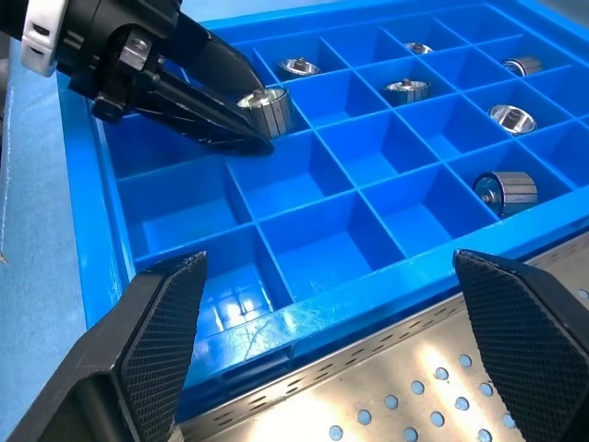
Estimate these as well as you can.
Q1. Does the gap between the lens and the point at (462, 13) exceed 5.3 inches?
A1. yep

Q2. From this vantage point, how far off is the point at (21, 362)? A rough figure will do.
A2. Its depth is about 17 centimetres.

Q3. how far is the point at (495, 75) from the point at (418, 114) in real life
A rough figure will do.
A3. I get 8 centimetres.

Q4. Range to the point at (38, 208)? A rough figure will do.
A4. 23 centimetres from the camera.

